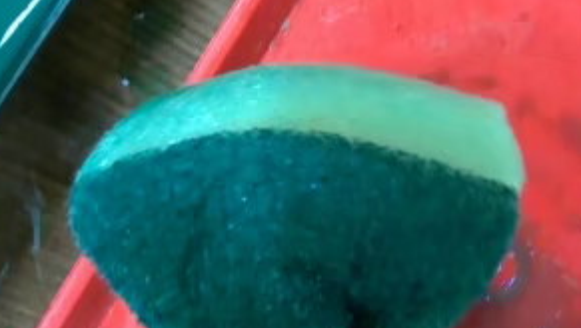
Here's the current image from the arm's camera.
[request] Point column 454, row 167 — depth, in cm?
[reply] 7.1 cm
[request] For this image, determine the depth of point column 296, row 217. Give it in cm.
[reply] 7.4 cm
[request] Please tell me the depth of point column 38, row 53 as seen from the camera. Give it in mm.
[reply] 151 mm
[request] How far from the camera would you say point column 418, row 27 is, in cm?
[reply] 16.8 cm
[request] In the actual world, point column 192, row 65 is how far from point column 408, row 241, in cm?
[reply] 9.8 cm
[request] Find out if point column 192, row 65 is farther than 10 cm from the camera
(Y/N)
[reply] Y
